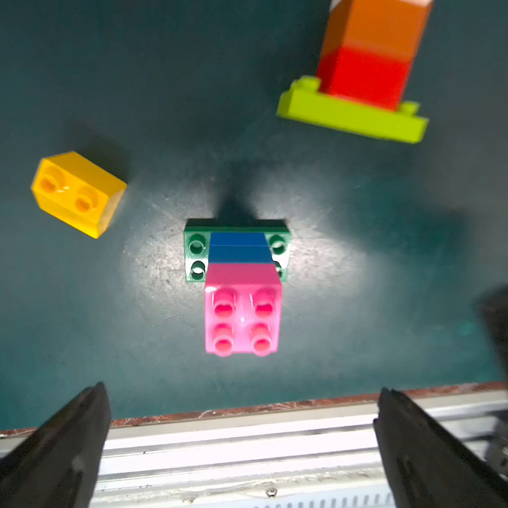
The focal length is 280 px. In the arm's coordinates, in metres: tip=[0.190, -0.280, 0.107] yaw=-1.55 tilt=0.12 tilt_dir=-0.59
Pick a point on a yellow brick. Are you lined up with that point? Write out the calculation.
Yellow brick: pixel (76, 191)
Where the gripper would land: (238, 338)
Error right in the picture ≈ -0.076 m
Error up in the picture ≈ 0.056 m
Picture right, in the arm's axes = (cos(yaw), sin(yaw)) = (cos(-1.55), sin(-1.55)) = (0.021, -1.000)
Picture up, in the arm's axes = (-sin(yaw), cos(yaw)) = (1.000, 0.021)
Move = error right × picture right + error up × picture up = -0.076 × (0.021, -1.000) + 0.056 × (1.000, 0.021) = (0.054, 0.077) m
Target = tip + move = (0.190, -0.280) + (0.054, 0.077) = (0.244, -0.203) m
Distance to move = √(0.054² + 0.077²) = 0.094 m
Lined up (within 0.02 m)? 0.094 ≥ 0.02, so no
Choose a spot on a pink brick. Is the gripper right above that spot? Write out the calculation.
Pink brick: pixel (243, 288)
Where the gripper would land: (238, 338)
Error right in the picture ≈ 0.002 m
Error up in the picture ≈ 0.023 m
Picture right, in the arm's axes = (cos(yaw), sin(yaw)) = (cos(-1.55), sin(-1.55)) = (0.021, -1.000)
Picture up, in the arm's axes = (-sin(yaw), cos(yaw)) = (1.000, 0.021)
Move = error right × picture right + error up × picture up = 0.002 × (0.021, -1.000) + 0.023 × (1.000, 0.021) = (0.023, -0.002) m
Target = tip + move = (0.190, -0.280) + (0.023, -0.002) = (0.213, -0.282) m
Distance to move = √(0.023² + (-0.002)²) = 0.023 m
Lined up (within 0.02 m)? 0.023 ≥ 0.02, so no
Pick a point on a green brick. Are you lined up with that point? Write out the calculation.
Green brick: pixel (195, 233)
Where the gripper would land: (238, 338)
Error right in the picture ≈ -0.021 m
Error up in the picture ≈ 0.029 m
Picture right, in the arm's axes = (cos(yaw), sin(yaw)) = (cos(-1.55), sin(-1.55)) = (0.021, -1.000)
Picture up, in the arm's axes = (-sin(yaw), cos(yaw)) = (1.000, 0.021)
Move = error right × picture right + error up × picture up = -0.021 × (0.021, -1.000) + 0.029 × (1.000, 0.021) = (0.029, 0.022) m
Target = tip + move = (0.190, -0.280) + (0.029, 0.022) = (0.219, -0.258) m
Distance to move = √(0.029² + 0.022²) = 0.036 m
Lined up (within 0.02 m)? 0.036 ≥ 0.02, so no
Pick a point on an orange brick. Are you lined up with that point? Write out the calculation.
Orange brick: pixel (381, 27)
Where the gripper would land: (238, 338)
Error right in the picture ≈ 0.061 m
Error up in the picture ≈ 0.119 m
Picture right, in the arm's axes = (cos(yaw), sin(yaw)) = (cos(-1.55), sin(-1.55)) = (0.021, -1.000)
Picture up, in the arm's axes = (-sin(yaw), cos(yaw)) = (1.000, 0.021)
Move = error right × picture right + error up × picture up = 0.061 × (0.021, -1.000) + 0.119 × (1.000, 0.021) = (0.120, -0.059) m
Target = tip + move = (0.190, -0.280) + (0.120, -0.059) = (0.310, -0.339) m
Distance to move = √(0.120² + (-0.059)²) = 0.134 m
Lined up (within 0.02 m)? 0.134 ≥ 0.02, so no
